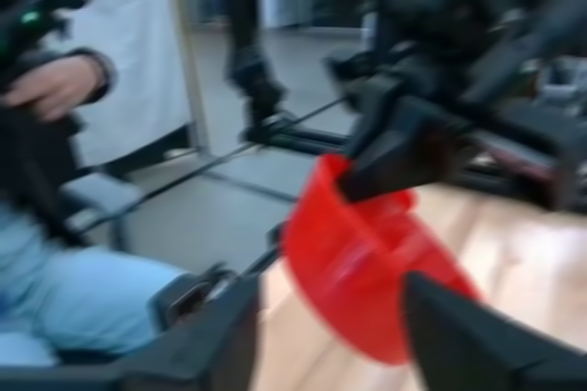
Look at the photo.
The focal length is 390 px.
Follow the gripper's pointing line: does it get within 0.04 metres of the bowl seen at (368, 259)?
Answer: yes
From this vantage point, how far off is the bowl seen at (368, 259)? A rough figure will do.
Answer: The depth is 0.14 metres.
